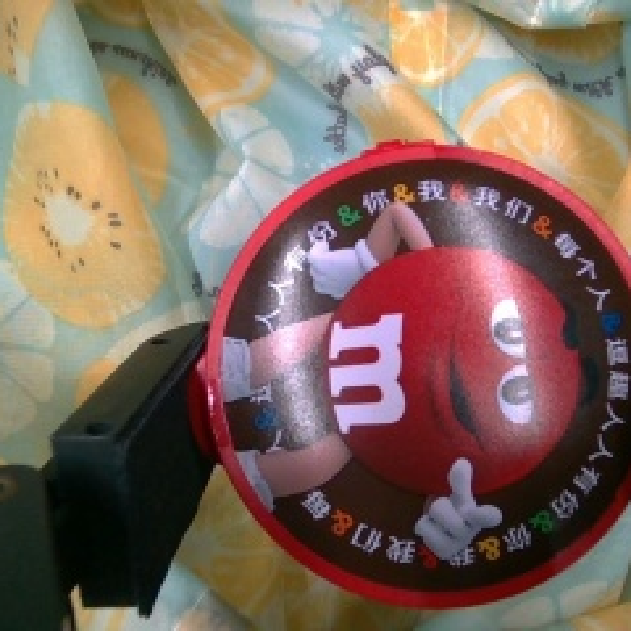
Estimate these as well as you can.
Pretend the robot grabs the round red candy tin @ (437, 356) and brings it to the lemon-print cloth bag @ (61, 145). Does the gripper carry it left or right in the frame? -> left
Taking the round red candy tin @ (437, 356) as the starting point, is the lemon-print cloth bag @ (61, 145) up or down in the frame? -> up
If the fingers spread to 30 mm, is the round red candy tin @ (437, 356) too wide for them? Answer yes or no. -> yes
